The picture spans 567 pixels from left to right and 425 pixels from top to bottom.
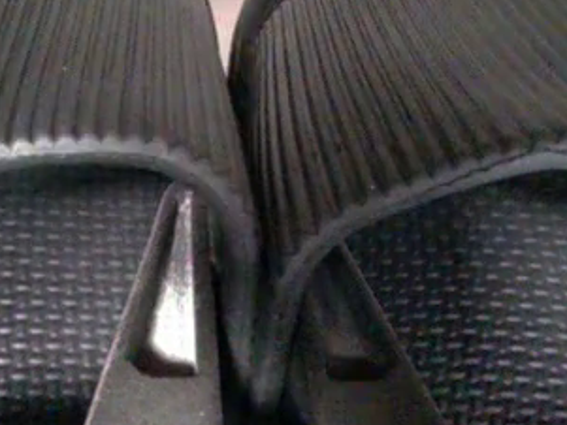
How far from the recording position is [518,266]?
14.0 cm

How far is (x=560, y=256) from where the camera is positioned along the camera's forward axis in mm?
141

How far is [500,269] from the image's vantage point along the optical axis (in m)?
0.14

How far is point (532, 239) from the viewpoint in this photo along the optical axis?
0.14 metres
